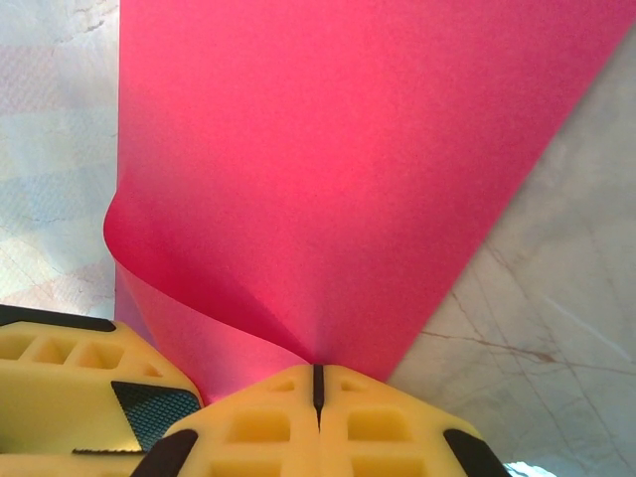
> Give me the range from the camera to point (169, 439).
Approximately 2.4in
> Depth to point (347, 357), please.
Approximately 3.4in
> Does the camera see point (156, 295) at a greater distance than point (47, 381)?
Yes
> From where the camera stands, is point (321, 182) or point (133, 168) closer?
Point (321, 182)
